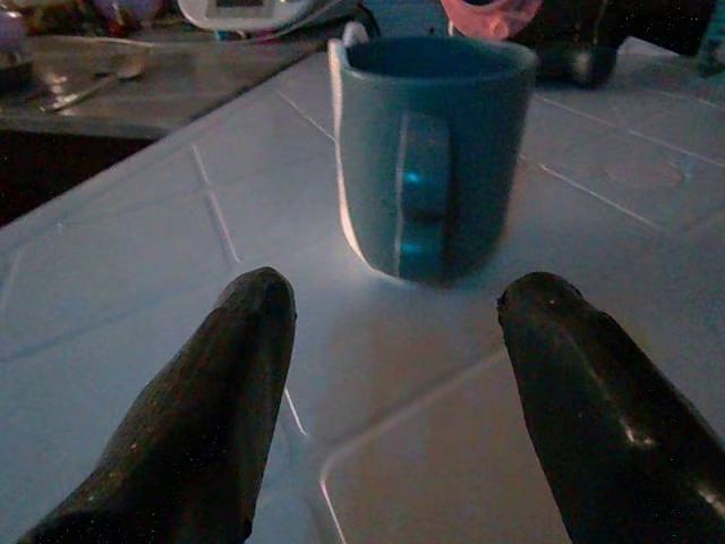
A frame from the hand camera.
3D distance between the surface at x=420, y=492 and the surface at x=528, y=331 = 55 mm.
the blue ceramic mug located at x=429, y=152 camera depth = 150 mm.
lens-to-surface at x=420, y=492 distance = 116 mm.
camera-to-surface at x=674, y=175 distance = 271 mm.
the surface at x=528, y=331 depth value = 88 mm.
the blue ceramic mug located at x=429, y=152 → the surface at x=674, y=175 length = 204 mm.
the surface at x=53, y=366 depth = 172 mm.
